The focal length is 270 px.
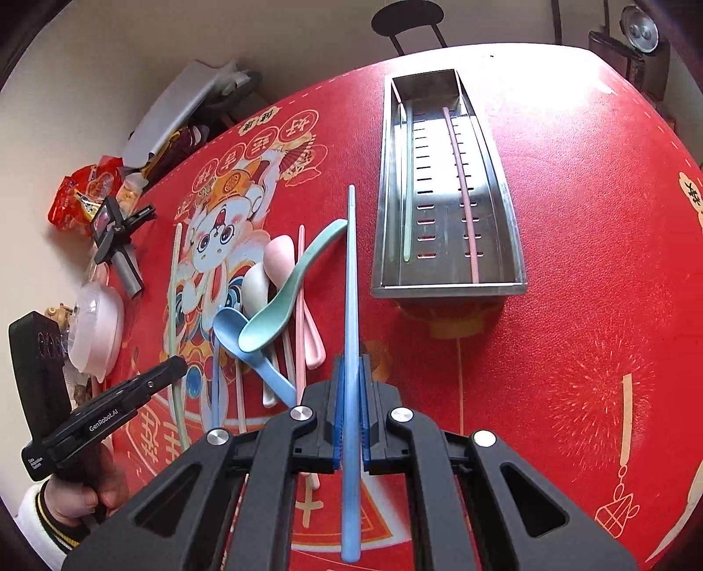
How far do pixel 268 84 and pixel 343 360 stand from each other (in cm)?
129.9

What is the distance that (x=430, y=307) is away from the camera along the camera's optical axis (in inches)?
7.61

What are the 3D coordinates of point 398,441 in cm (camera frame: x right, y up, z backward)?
(1.5, -4.5, -7.3)

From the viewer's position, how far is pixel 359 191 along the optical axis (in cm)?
25.9

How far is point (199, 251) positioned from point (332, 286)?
0.24 m

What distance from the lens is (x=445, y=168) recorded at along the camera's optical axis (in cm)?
22.6

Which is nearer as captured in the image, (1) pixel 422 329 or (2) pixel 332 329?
(1) pixel 422 329

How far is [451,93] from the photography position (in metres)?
0.25

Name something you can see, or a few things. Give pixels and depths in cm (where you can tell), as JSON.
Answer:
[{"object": "green chopstick", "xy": [409, 185], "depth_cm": 23.3}, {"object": "blue chopstick", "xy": [352, 272]}, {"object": "steel utensil tray", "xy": [510, 233], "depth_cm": 14.5}, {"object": "pink lidded bowl", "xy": [95, 325]}, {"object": "pink chopstick", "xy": [464, 185], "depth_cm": 21.1}, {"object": "teal spoon", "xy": [290, 294], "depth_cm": 22.4}]

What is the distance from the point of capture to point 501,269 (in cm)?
17.8

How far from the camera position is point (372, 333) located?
0.21 meters

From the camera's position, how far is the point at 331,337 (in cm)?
21.9

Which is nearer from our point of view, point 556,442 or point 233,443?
point 233,443

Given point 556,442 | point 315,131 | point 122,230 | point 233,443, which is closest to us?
point 233,443

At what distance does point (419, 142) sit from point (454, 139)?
0.124ft

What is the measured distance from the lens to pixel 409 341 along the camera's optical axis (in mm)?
192

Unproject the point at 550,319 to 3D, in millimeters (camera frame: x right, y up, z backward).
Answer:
(142, -20, -152)

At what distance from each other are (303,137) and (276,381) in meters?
0.32
